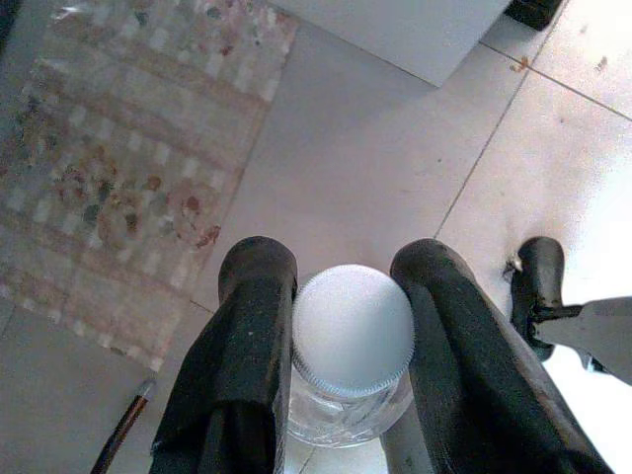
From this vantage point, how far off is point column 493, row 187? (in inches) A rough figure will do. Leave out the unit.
24
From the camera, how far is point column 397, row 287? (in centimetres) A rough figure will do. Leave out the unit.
9
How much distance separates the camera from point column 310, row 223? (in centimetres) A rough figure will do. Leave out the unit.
65
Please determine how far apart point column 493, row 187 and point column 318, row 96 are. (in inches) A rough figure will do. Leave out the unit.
12
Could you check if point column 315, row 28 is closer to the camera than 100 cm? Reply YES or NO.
YES
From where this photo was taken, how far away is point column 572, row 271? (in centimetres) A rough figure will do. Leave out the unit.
62
